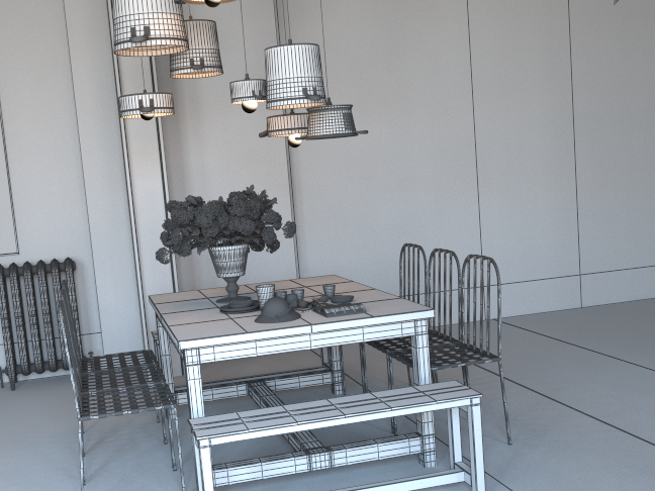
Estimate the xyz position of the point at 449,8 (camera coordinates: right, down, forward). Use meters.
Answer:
(1.07, -2.07, 7.98)

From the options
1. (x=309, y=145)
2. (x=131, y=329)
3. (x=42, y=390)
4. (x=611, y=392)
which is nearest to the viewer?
(x=611, y=392)

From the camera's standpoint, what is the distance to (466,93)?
26.5ft

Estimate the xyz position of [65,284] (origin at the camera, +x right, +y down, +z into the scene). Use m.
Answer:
(-1.49, 0.22, 5.07)

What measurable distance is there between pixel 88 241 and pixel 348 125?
321 centimetres

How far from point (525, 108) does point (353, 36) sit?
5.68 feet

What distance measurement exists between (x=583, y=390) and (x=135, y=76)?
12.7 ft

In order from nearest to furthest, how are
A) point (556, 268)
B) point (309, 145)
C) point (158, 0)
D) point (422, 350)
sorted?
point (422, 350) < point (158, 0) < point (309, 145) < point (556, 268)

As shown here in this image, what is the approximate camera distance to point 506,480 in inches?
163

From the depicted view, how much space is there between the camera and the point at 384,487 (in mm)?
3930

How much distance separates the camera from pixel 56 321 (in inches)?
285

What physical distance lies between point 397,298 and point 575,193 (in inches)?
167

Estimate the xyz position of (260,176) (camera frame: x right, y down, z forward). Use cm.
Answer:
(-56, -57, 745)

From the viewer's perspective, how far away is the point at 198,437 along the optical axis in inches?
140

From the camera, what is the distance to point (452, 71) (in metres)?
8.03

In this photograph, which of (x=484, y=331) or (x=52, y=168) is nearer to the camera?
(x=52, y=168)

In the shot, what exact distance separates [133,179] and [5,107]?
1260 millimetres

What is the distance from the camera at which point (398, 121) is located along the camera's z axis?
793 centimetres

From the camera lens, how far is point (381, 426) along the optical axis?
5.15m

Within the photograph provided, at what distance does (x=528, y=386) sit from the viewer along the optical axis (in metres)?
5.79

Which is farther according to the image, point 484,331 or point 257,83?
point 484,331

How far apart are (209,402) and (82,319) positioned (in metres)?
1.83
